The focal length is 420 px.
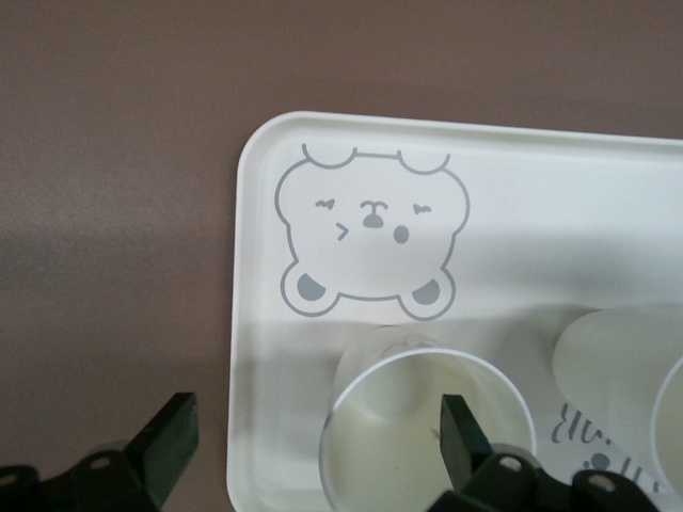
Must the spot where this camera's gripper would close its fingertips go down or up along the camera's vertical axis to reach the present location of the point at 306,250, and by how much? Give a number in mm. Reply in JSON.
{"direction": "up", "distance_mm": 68}

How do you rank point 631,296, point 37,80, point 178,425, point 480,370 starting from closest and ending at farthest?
point 178,425 → point 480,370 → point 37,80 → point 631,296

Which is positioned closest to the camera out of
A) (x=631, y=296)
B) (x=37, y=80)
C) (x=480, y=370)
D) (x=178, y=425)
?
(x=178, y=425)

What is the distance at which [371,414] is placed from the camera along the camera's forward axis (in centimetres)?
22.2

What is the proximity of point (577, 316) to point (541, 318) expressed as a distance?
2.2 centimetres

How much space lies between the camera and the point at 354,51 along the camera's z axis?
0.22 meters

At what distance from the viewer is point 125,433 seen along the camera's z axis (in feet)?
0.72

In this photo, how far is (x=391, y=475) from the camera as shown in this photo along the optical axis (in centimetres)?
19.0

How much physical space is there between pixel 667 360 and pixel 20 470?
0.21 metres

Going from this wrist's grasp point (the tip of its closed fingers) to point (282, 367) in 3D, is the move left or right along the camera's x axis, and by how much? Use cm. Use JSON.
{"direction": "left", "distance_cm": 2.3}

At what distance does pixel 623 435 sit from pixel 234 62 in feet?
0.84

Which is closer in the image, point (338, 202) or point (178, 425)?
point (178, 425)

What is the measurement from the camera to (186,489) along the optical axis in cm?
22.3

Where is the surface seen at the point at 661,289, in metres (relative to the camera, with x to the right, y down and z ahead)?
(0.181, 0.017, 0.234)

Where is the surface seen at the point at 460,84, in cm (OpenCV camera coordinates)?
(6.2, -9.5, 22.2)

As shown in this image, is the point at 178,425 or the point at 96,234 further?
the point at 96,234

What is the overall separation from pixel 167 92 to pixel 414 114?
0.426ft

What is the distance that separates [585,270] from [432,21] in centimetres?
16.0

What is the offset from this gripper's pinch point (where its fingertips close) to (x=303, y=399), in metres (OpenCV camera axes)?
(-0.012, 0.012, 0.057)

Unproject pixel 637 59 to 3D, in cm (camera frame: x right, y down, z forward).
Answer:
(16.3, -11.2, 22.8)

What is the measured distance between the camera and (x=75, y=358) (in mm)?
216

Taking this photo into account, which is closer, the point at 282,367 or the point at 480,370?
the point at 480,370

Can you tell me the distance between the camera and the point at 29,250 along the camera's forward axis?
0.695 ft

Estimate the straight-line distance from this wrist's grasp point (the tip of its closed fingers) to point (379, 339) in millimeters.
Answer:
55

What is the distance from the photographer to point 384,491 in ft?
0.59

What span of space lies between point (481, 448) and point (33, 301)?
22.5cm

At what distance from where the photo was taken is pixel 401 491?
0.18 m
